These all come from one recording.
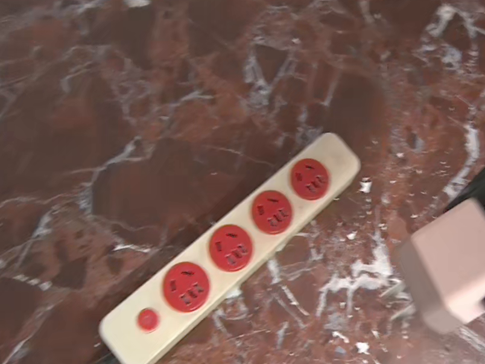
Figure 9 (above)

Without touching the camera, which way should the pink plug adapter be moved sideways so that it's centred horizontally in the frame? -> left
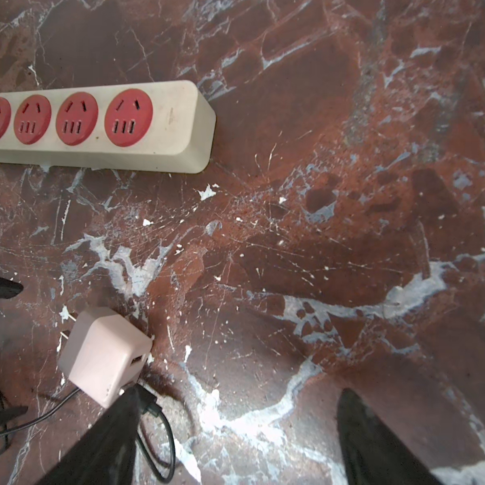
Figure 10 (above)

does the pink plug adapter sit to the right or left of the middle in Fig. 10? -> left
